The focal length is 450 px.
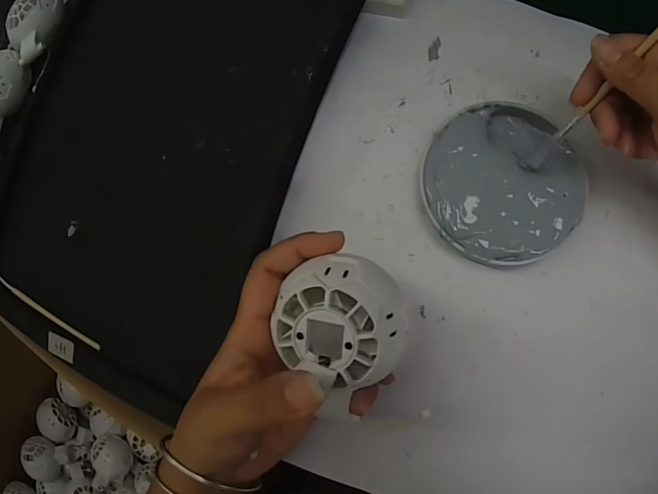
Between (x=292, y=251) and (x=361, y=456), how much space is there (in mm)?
136

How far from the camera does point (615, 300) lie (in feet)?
0.756

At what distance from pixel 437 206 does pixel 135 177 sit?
0.203 metres

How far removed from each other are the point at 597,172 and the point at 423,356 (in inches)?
6.38

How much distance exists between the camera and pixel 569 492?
215 mm

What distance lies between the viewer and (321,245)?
0.204m

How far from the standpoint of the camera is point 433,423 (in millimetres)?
246

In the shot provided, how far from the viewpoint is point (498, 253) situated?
0.778 ft

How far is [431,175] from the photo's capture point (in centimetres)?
25.2

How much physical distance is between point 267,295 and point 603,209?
208 millimetres

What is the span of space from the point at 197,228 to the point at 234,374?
0.100 m

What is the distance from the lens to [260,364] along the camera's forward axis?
7.71 inches

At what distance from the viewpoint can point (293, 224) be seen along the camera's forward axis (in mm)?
279

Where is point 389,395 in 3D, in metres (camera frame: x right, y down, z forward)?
(0.034, 0.089, 0.255)

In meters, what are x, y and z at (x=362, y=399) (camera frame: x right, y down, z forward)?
(0.014, 0.074, 0.208)

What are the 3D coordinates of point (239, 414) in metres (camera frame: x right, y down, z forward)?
(-0.040, 0.068, 0.174)

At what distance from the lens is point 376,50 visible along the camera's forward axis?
0.945 ft
